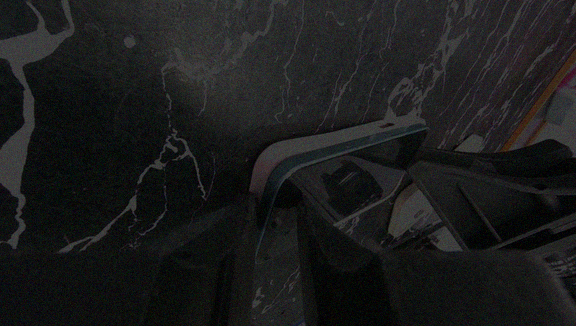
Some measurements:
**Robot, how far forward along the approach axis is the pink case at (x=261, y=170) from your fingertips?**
5 millimeters.

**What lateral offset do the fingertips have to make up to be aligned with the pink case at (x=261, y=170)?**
7 millimeters to the left.

